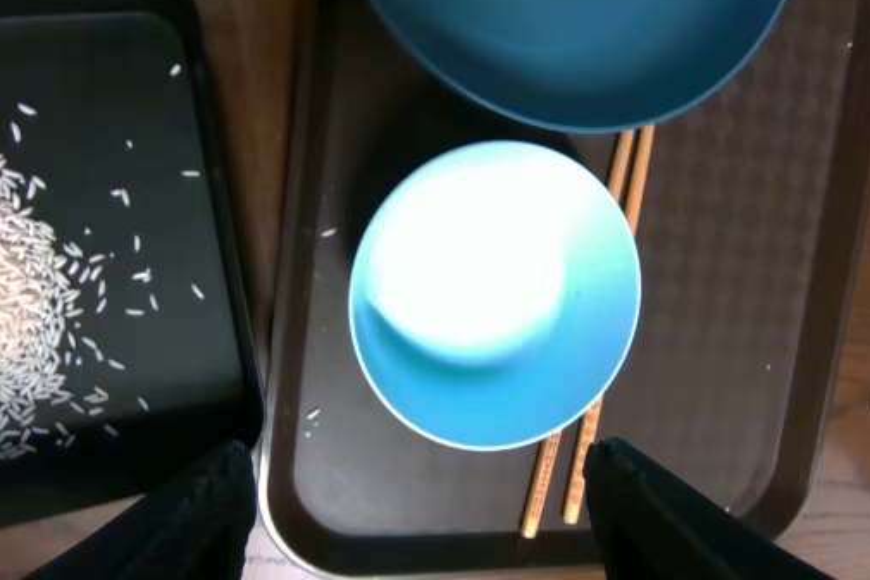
Input: What lateral offset separates the light blue bowl seen at <493, 302> from the gripper's fingertips?
Output: right by 1.4 inches
Input: Is 20 inches more than the distance from the fingertips to the black tray seen at <73, 31>? (Y/N)
Output: Y
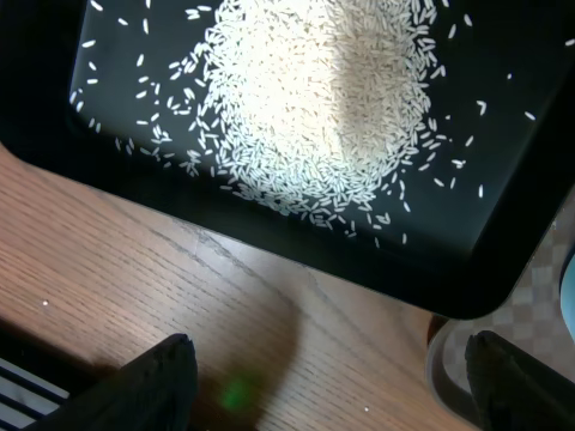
Input: What lateral offset separates the black tray seen at <449, 273> from the gripper's fingertips?
Output: right by 2.9 inches
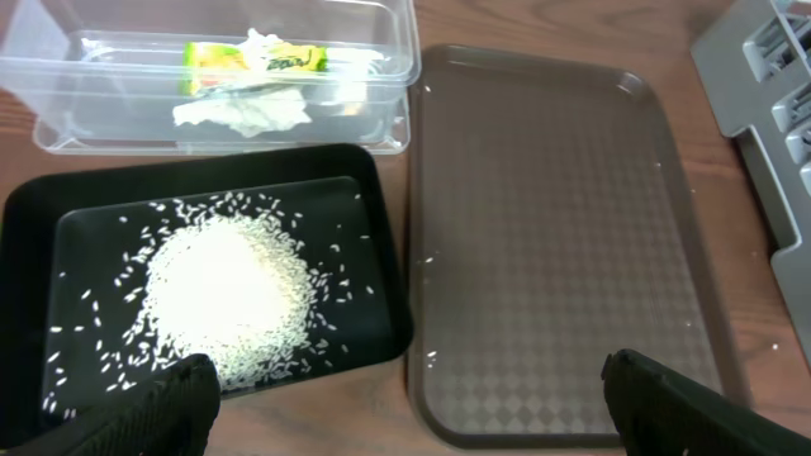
Input: What lateral offset separates the black tray seen at <66, 236> from the gripper's fingertips?
Output: left by 10.8 inches
